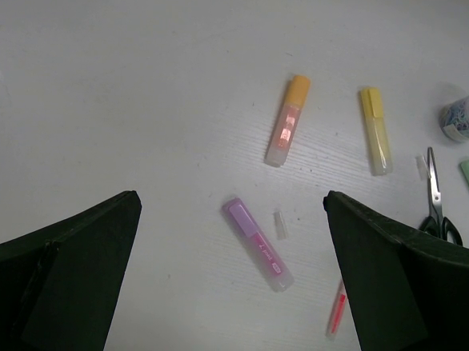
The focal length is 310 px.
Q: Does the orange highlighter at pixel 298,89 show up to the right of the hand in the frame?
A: yes
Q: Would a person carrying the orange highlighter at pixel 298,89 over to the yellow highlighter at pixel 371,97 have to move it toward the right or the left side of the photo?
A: right
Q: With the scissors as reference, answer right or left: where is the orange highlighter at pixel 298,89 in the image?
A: left
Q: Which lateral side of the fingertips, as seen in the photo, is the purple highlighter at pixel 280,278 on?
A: right
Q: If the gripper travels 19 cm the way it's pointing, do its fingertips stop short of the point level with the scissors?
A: no
